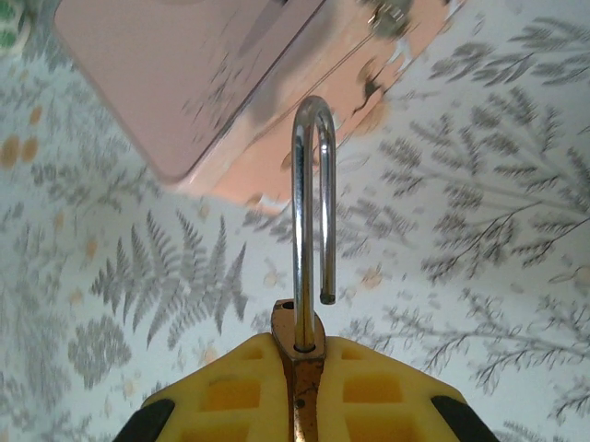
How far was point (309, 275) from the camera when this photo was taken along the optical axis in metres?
0.081

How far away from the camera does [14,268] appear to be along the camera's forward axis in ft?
1.167

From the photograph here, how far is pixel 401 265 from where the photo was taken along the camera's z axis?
0.191 metres

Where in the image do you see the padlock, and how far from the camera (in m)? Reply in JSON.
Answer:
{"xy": [300, 230], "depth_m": 0.078}

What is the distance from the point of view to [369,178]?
20.6 cm

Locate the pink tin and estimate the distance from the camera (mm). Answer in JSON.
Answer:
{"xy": [175, 83], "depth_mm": 166}

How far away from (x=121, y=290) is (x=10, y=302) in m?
0.160

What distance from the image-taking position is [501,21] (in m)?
0.187

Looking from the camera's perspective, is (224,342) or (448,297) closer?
(448,297)

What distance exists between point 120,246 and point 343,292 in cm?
19.2

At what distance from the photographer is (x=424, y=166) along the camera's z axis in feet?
0.634

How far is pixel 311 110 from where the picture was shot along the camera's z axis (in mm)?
78

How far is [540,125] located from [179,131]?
0.559 feet

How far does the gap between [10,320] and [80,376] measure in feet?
0.394

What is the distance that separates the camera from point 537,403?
156mm

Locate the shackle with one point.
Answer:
(314,114)

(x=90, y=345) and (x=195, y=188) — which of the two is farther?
(x=90, y=345)

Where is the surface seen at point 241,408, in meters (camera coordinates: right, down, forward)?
(-0.011, 0.036, 0.068)

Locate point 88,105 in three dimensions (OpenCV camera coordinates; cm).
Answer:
(-20.1, -11.1, 34.2)

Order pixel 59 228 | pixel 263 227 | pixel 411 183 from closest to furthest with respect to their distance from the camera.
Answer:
pixel 411 183, pixel 263 227, pixel 59 228
